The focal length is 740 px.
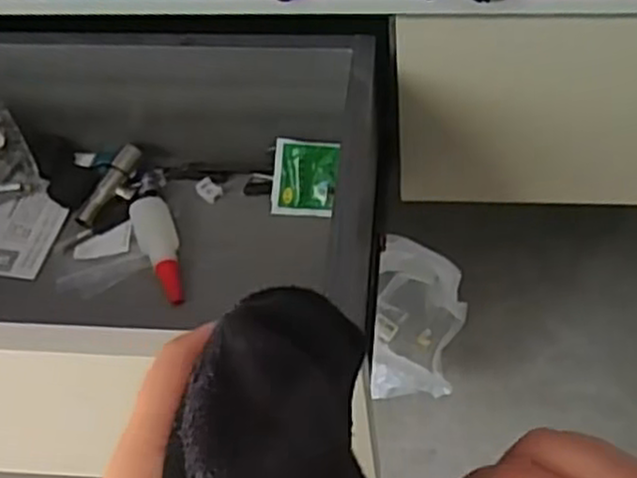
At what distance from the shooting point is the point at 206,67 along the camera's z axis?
69.9 cm

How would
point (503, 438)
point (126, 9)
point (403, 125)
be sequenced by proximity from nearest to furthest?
point (126, 9), point (403, 125), point (503, 438)

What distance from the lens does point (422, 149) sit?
0.701 m

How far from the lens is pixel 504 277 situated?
0.913 metres

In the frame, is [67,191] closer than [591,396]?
Yes

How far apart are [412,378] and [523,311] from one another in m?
0.182

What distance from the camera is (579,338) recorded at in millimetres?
865

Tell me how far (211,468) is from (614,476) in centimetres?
12.7

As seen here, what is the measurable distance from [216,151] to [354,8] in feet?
0.793

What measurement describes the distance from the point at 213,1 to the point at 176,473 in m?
0.442

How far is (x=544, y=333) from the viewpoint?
868mm

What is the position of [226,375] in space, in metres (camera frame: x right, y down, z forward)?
(-0.026, 0.039, 0.217)

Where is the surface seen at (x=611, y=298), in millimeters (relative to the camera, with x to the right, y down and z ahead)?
(364, 74, 901)

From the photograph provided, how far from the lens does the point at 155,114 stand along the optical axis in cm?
72.6

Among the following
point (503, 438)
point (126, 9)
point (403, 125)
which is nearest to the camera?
point (126, 9)

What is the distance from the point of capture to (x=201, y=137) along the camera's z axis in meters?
0.729

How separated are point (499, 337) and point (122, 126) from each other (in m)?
0.480

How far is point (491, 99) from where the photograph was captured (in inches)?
26.42

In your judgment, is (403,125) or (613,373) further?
(613,373)

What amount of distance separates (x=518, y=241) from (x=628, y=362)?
0.669ft

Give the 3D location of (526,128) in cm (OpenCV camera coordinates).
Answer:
(19.9, -10.6, 69.2)

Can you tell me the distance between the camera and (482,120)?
2.262 feet

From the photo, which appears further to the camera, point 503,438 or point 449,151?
point 503,438
